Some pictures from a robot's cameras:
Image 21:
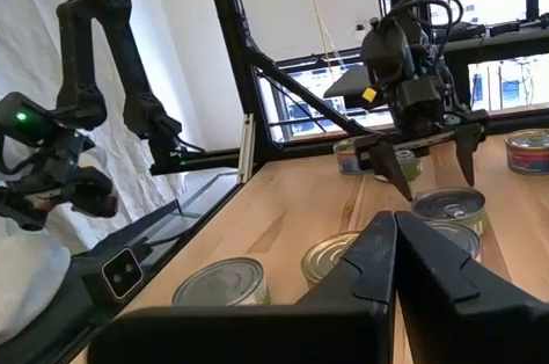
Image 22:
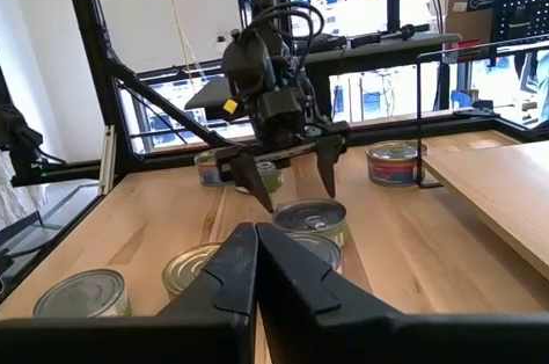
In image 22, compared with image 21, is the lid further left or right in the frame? left
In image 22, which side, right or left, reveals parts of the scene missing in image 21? right
